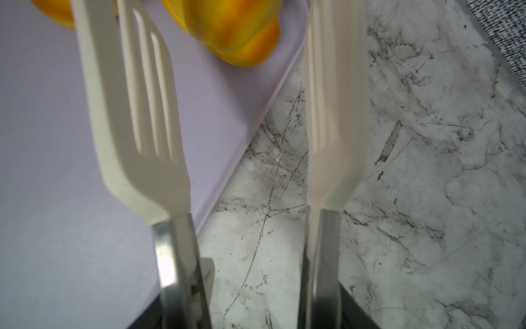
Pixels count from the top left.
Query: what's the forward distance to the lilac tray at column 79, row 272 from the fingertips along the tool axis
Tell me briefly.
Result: 19 millimeters ahead.
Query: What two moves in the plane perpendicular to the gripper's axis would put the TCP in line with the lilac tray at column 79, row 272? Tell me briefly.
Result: Move 125 millimeters to the left and 36 millimeters down.
